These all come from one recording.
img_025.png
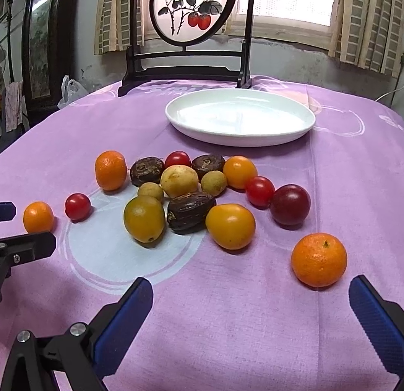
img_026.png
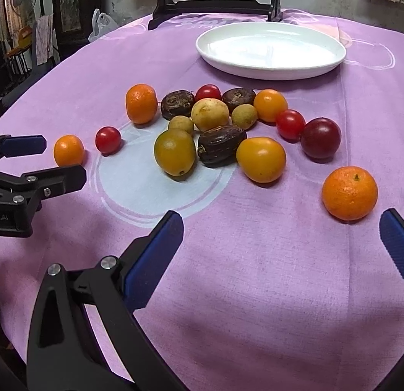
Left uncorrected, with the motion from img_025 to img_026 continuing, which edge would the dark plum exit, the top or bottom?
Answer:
top
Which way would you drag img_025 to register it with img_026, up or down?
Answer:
up
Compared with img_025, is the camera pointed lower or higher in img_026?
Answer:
lower
